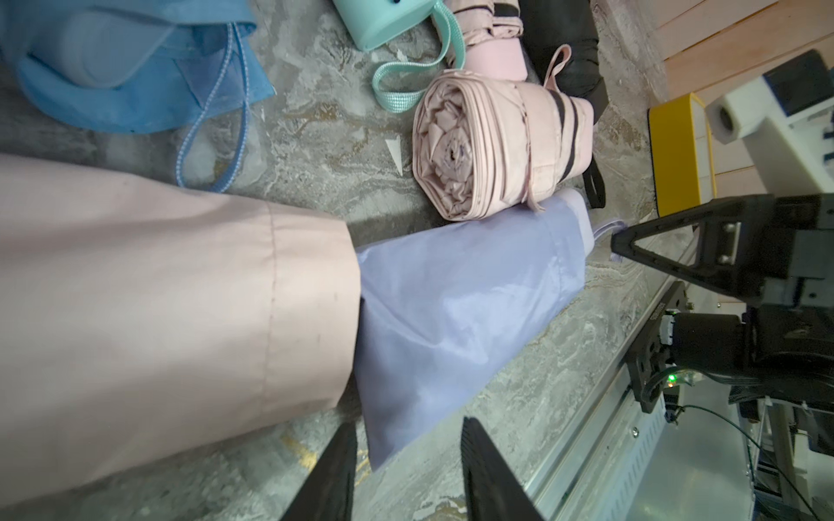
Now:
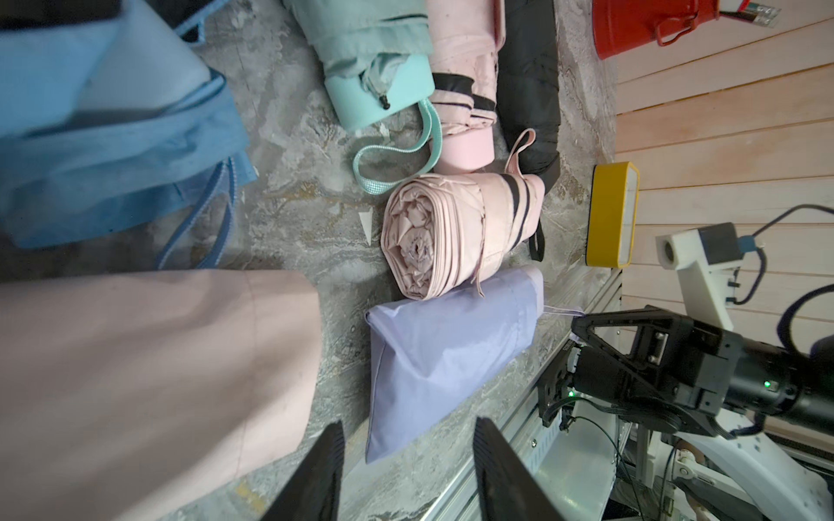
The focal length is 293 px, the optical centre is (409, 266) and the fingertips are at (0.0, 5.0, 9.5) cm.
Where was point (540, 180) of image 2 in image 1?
[585, 101]
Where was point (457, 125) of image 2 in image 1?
[479, 32]
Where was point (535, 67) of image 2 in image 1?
out of view
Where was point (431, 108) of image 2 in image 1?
[447, 11]
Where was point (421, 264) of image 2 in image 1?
[459, 170]
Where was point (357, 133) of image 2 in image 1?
[374, 56]
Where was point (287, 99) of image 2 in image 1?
[298, 20]
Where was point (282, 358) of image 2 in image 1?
[309, 274]
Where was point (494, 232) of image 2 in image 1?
[540, 137]
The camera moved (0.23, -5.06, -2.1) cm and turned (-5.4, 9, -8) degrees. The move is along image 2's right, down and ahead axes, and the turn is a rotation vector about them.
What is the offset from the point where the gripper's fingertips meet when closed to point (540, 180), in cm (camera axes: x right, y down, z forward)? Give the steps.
Same point in image 1: (585, 101)
Lens distortion: small
Without the rotation = (585, 101) rotated by (5.4, -9, 8) degrees = (556, 101)
Disparity in y = 101 - 180 = -79 px
Pixels from centre = 101 - 266 = -165 px
Depth = (focal length · move down - pixels from centre · move ahead) / disparity = (293 · (-5.06) - (-165) · (-2.1)) / (-79) = (-1482.58 - 346.5) / (-79) = -1829.08 / (-79) = 23.2 cm
Right of the camera ≈ 10.4 cm
Down from the camera ≈ -6.4 cm
Offset = (right, down, depth) - fingertips = (10.4, -6.4, 23.2) - (0.0, 5.0, 9.5) = (10.4, -11.4, 13.7) cm
Would closing now pinch that exact spot? no
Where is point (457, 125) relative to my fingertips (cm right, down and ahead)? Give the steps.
Same point in image 1: (479, 32)
Lens distortion: small
Without the rotation = (479, 32) rotated by (5.4, -9, 8) degrees = (471, 2)
Disparity in y = 2 - 125 = -123 px
Pixels from centre = 2 - 266 = -264 px
Depth = (focal length · move down - pixels from centre · move ahead) / disparity = (293 · (-5.06) - (-264) · (-2.1)) / (-123) = (-1482.58 - 554.4) / (-123) = -2036.98 / (-123) = 16.6 cm
Right of the camera ≈ 2.7 cm
Down from the camera ≈ -7.4 cm
Offset = (right, down, depth) - fingertips = (2.7, -7.4, 16.6) - (0.0, 5.0, 9.5) = (2.7, -12.4, 7.1) cm
Would closing now pinch that exact spot? no
